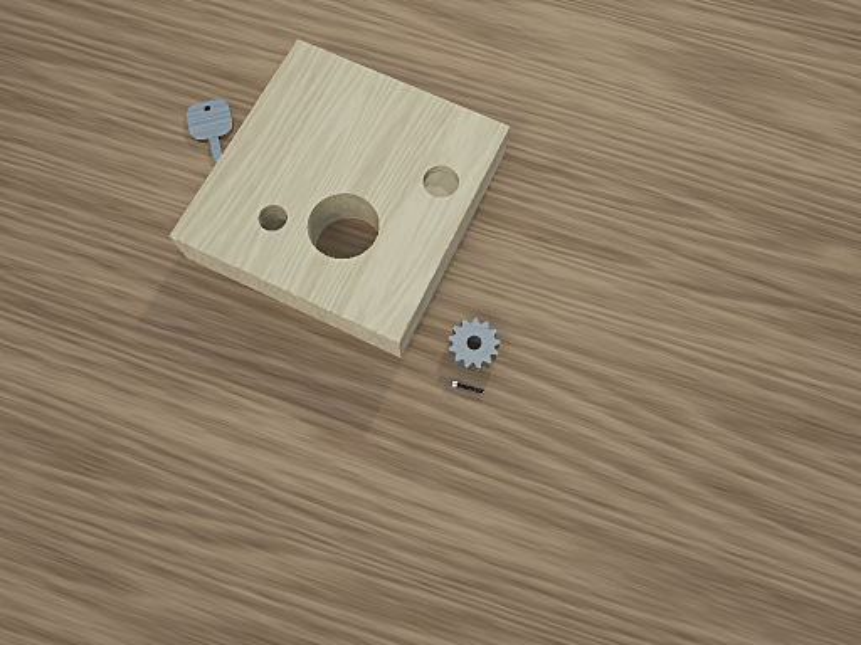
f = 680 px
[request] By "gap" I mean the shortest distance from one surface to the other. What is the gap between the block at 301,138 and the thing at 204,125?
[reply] 1 cm
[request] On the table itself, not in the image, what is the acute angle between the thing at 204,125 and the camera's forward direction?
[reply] 17 degrees
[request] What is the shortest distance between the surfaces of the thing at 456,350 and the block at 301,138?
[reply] 2 cm
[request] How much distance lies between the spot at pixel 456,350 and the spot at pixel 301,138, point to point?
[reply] 15 cm
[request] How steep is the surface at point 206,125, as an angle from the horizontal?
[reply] 0 degrees
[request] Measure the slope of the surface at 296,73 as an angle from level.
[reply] 0 degrees
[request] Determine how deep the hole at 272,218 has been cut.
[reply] 2 cm
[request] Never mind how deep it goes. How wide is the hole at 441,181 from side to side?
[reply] 2 cm
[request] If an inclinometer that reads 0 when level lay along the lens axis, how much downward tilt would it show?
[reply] 72 degrees
